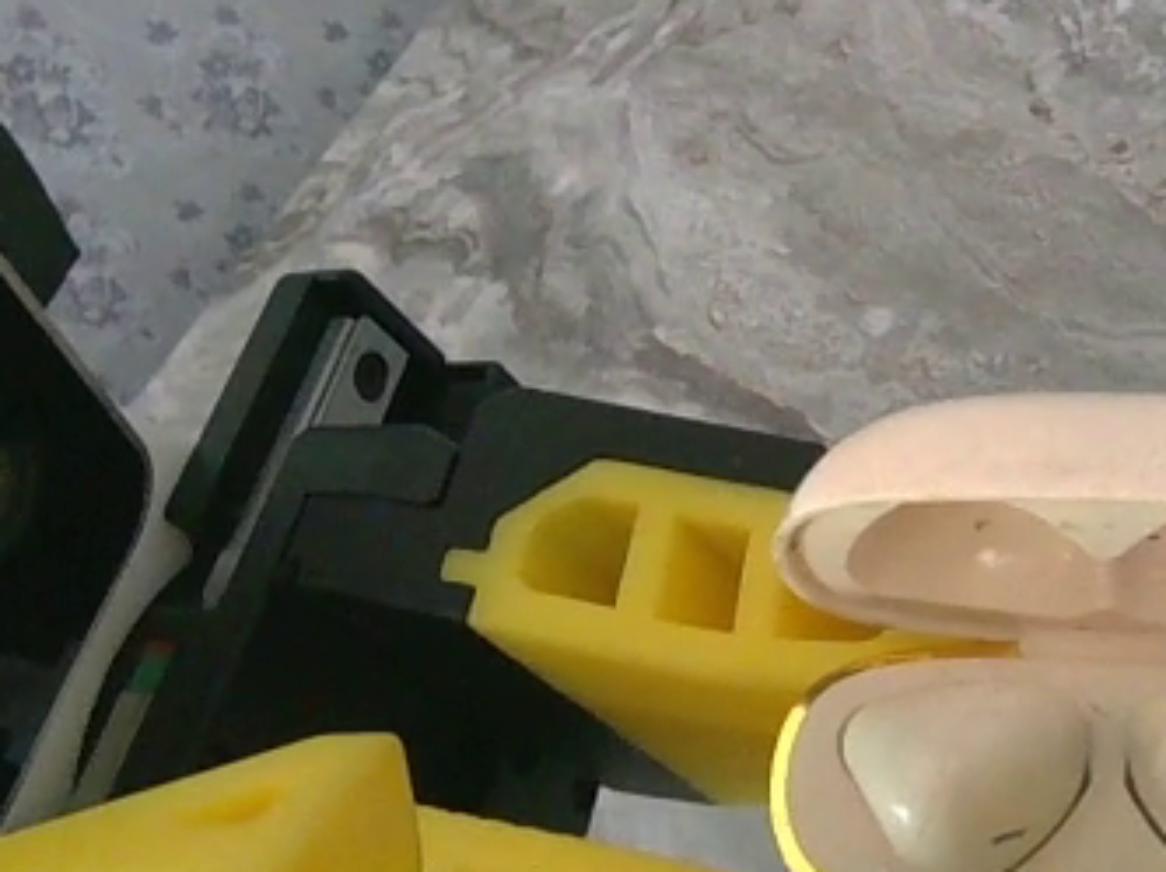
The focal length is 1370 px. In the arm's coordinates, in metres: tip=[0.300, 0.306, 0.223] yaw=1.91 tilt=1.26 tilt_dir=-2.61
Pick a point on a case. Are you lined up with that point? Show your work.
Case: pixel (1129, 544)
Spot straight below the gripper: (907, 863)
Offset right in the picture ≈ 0.022 m
Offset up in the picture ≈ 0.018 m
Picture right, in the arm's axes = (cos(yaw), sin(yaw)) = (cos(1.91), sin(1.91)) = (-0.333, 0.943)
Picture up, in the arm's axes = (-sin(yaw), cos(yaw)) = (-0.943, -0.333)
Move = offset right × picture right + offset up × picture up = 0.022 × (-0.333, 0.943) + 0.018 × (-0.943, -0.333) = (-0.024, 0.015) m
Goal = tip + move = (0.300, 0.306) + (-0.024, 0.015) = (0.276, 0.321) m
Length of the move = √((-0.024)² + 0.015²) = 0.028 m
Lined up (within 0.02 m)? 0.028 ≥ 0.02, so no
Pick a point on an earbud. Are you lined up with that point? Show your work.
Earbud: pixel (968, 772)
Spot straight below the gripper: (907, 863)
Offset right in the picture ≈ 0.005 m
Offset up in the picture ≈ 0.006 m
Picture right, in the arm's axes = (cos(yaw), sin(yaw)) = (cos(1.91), sin(1.91)) = (-0.333, 0.943)
Picture up, in the arm's axes = (-sin(yaw), cos(yaw)) = (-0.943, -0.333)
Move = offset right × picture right + offset up × picture up = 0.005 × (-0.333, 0.943) + 0.006 × (-0.943, -0.333) = (-0.007, 0.003) m
Goal = tip + move = (0.300, 0.306) + (-0.007, 0.003) = (0.293, 0.309) m
Length of the move = √((-0.007)² + 0.003²) = 0.008 m
Lined up (within 0.02 m)? 0.008 < 0.02, so yes
